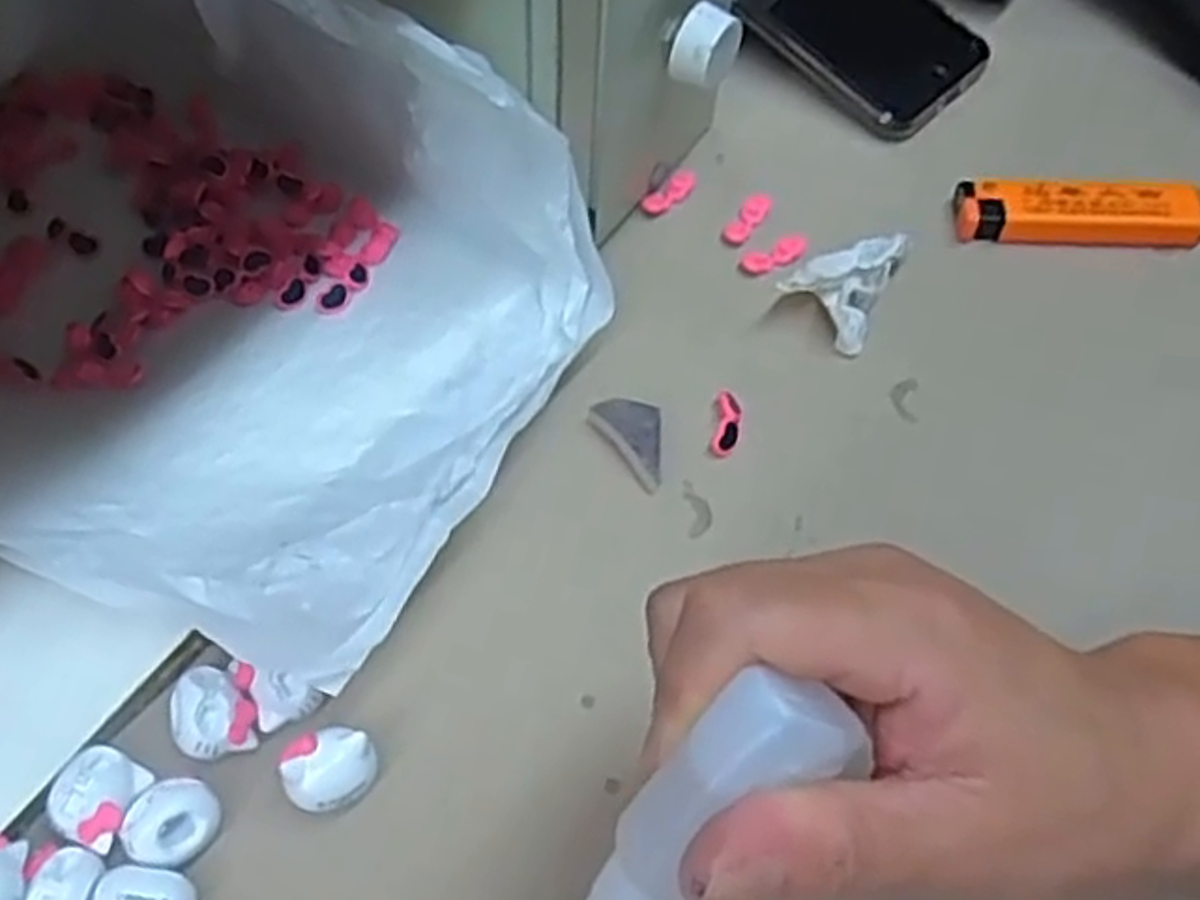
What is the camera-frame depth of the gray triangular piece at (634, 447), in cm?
38.0
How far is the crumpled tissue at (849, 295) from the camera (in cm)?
40.1
